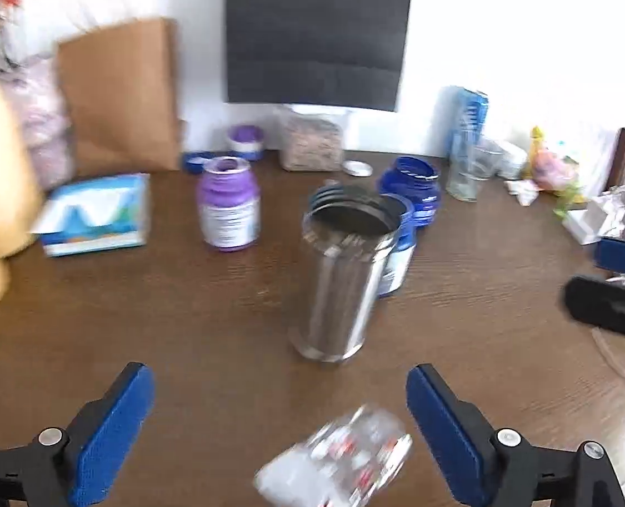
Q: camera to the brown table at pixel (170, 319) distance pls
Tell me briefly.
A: From the lens, the brown table at pixel (170, 319) is about 316mm away.
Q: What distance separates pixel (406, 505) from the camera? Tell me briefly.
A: Pixel (406, 505) is at a depth of 206mm.
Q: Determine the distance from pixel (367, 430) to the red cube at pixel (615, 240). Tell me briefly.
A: The camera can't see the red cube from here.
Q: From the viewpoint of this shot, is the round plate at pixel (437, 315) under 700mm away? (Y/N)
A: No round plate in view, so I can't say.
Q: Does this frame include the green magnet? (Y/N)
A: N
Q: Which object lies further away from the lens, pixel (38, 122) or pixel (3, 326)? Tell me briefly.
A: Of pixel (38, 122) and pixel (3, 326), the camera is farther from pixel (38, 122).
